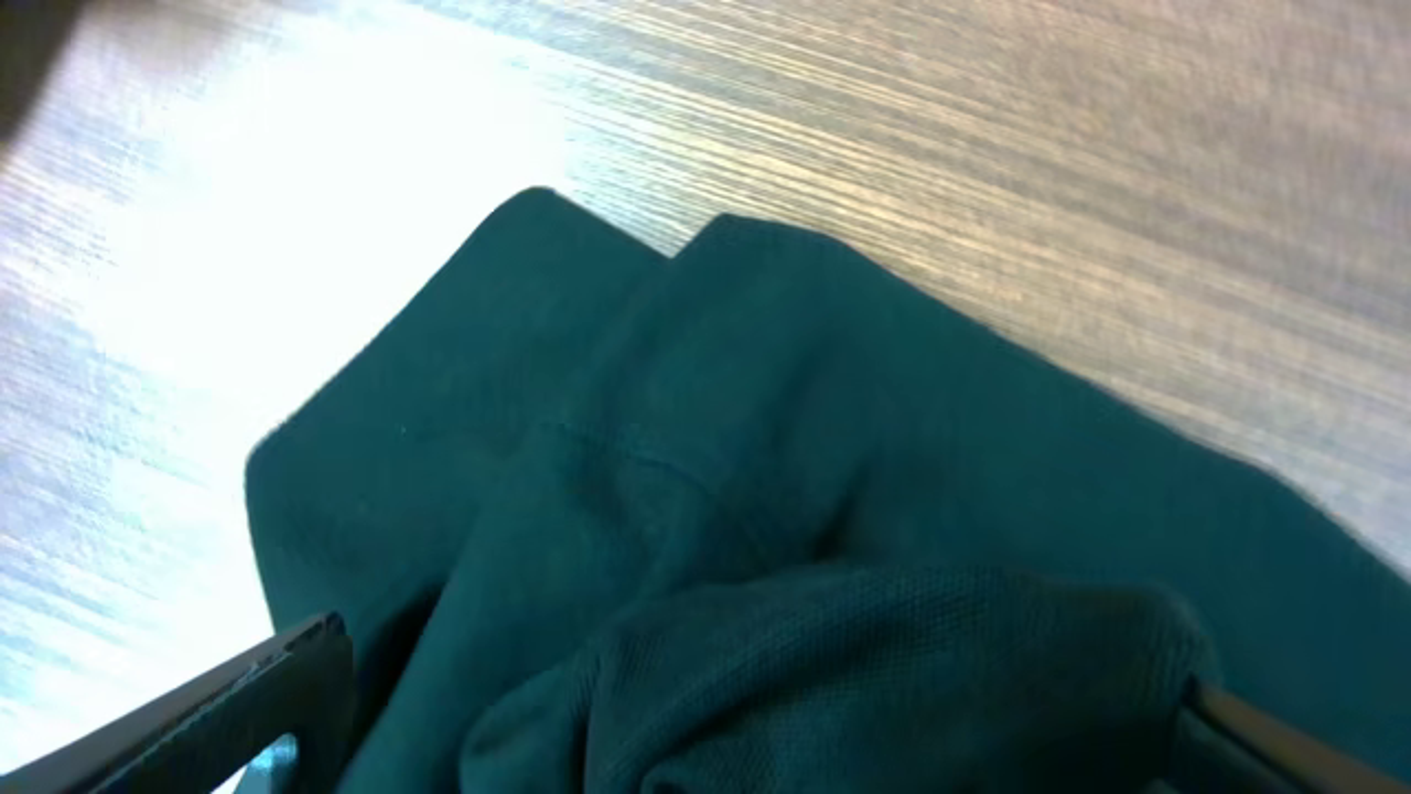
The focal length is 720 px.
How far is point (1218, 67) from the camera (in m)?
0.216
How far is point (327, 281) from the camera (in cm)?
20.8
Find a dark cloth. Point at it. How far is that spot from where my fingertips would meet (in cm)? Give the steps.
Where the fingertips would meet: pixel (699, 652), depth ≈ 9.5 cm
Dark cloth: pixel (609, 428), depth ≈ 17.6 cm
Ahead = object depth - fingertip depth = 17.6 - 9.5 = 8.1 cm
Right of the fingertips ≈ -2.3 cm
Down from the fingertips ≈ -2.6 cm
Distance = √(ahead² + right² + down²) = √(8.1² + (-2.3)² + (-2.6)²) = 8.8 cm
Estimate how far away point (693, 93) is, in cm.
21.8
